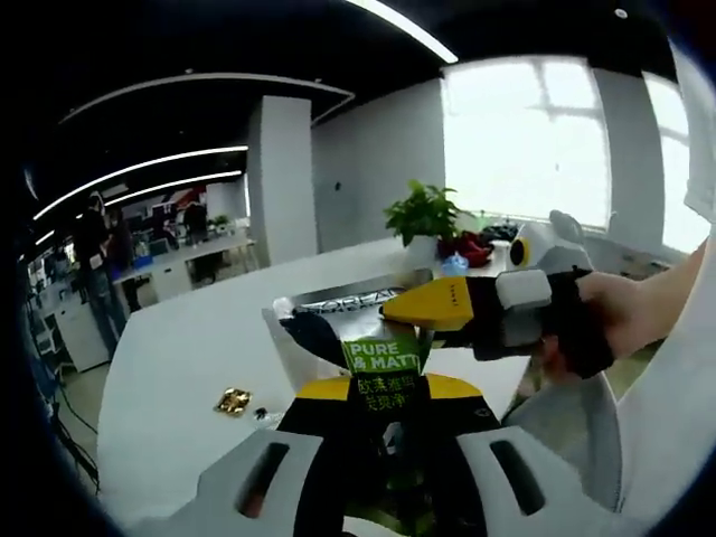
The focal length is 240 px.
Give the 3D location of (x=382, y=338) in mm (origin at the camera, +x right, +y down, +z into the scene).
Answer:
(1, 32, 118)

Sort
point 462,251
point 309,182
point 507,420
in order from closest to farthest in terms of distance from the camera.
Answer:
point 507,420
point 462,251
point 309,182

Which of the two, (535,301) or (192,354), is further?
(192,354)

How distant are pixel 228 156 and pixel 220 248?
11.650 feet

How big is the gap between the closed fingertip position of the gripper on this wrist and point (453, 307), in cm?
5.4

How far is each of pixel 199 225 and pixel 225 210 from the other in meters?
1.766

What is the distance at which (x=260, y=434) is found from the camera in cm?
5.5

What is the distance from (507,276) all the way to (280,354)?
0.910 feet

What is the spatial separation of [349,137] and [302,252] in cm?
170.2

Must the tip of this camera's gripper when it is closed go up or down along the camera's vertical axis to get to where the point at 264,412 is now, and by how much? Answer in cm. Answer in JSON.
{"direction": "down", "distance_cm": 17.0}

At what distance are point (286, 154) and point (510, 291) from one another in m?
2.943

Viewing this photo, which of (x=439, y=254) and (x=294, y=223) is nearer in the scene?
(x=439, y=254)

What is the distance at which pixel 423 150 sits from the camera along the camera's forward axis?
2289mm

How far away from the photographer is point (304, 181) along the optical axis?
2.684m

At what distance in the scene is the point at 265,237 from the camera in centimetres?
251.6

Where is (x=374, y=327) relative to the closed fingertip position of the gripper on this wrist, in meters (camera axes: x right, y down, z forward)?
(-0.001, -0.023, 0.002)

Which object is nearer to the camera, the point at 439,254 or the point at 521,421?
the point at 521,421

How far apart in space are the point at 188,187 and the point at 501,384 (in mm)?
6103

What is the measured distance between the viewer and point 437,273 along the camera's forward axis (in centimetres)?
91.6

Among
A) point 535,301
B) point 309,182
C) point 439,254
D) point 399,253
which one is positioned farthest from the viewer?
point 309,182

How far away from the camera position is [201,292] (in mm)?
814

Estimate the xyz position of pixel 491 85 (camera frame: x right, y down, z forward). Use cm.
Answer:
(109.8, -187.5, 157.7)

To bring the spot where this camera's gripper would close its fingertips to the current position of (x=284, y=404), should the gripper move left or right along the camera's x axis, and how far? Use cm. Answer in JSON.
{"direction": "left", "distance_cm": 15.6}

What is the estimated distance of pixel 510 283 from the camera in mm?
127

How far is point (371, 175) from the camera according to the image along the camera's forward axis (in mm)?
2778

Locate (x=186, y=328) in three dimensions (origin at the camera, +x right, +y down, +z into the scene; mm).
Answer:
(-597, 162, 534)

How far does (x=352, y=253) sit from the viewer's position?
52.33 inches
